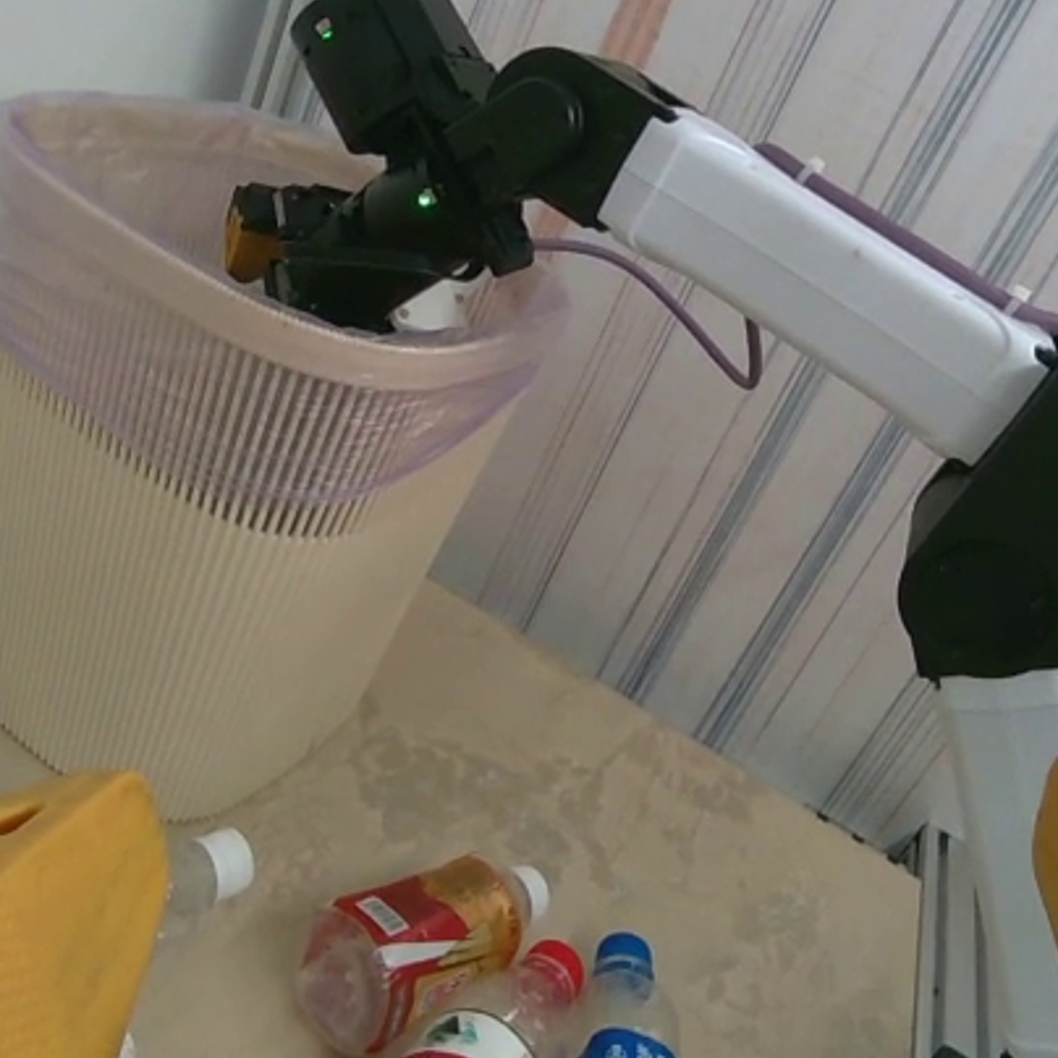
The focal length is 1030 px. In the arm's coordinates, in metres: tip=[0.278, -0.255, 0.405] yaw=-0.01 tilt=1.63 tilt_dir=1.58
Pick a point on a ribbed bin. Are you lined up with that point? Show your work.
Ribbed bin: at (221, 483)
Spot straight below the gripper: below the image
Error right in the image: about -0.097 m
Error up in the image: about 0.307 m
Image right, in the arm's axes = (cos(yaw), sin(yaw)) = (cos(-0.01), sin(-0.01)) = (1.000, -0.010)
Image up, in the arm's axes = (-sin(yaw), cos(yaw)) = (0.010, 1.000)
Move = error right * image right + error up * image up = -0.097 * (1.000, -0.010) + 0.307 * (0.010, 1.000) = (-0.094, 0.308) m
Target = tip + move = (0.278, -0.255) + (-0.094, 0.308) = (0.184, 0.053) m
Length of the move = sqrt((-0.094)^2 + 0.308^2) = 0.322 m
Lined up (within 0.02 m)? 0.322 >= 0.02, so no
